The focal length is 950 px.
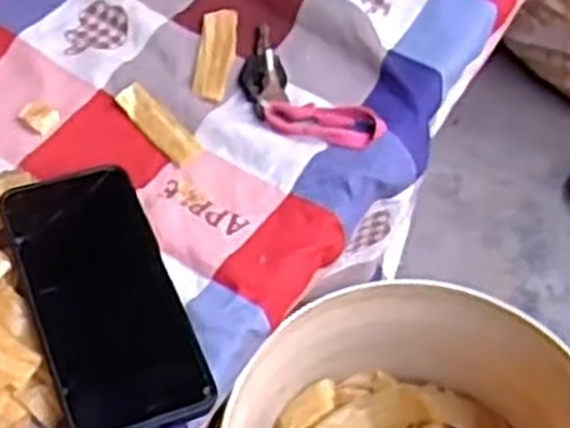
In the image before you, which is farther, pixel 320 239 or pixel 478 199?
pixel 478 199

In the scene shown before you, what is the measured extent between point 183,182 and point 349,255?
139mm

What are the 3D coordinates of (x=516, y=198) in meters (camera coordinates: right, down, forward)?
(0.235, -0.016, 0.974)

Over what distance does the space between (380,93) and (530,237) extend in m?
0.408

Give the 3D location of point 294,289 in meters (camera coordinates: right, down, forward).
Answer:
(0.005, 0.043, 0.546)

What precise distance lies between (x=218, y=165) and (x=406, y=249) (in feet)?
1.337

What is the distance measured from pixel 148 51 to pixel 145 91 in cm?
3.6

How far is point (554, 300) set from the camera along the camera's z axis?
92.4cm

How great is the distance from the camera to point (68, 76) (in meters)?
0.611

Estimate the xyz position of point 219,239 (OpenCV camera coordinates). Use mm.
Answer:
(-38, 15, 546)

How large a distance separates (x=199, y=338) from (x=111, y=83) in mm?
192

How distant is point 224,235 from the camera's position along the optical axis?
0.548 metres

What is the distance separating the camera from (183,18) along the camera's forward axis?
63.8 centimetres

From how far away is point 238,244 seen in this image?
21.45 inches

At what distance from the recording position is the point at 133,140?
58.7cm

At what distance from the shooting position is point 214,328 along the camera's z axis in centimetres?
51.6

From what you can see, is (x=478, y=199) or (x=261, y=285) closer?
(x=261, y=285)

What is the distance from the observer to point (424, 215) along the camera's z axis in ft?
3.179

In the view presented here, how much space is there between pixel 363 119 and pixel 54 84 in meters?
0.200

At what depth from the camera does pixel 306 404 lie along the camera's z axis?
72.0cm
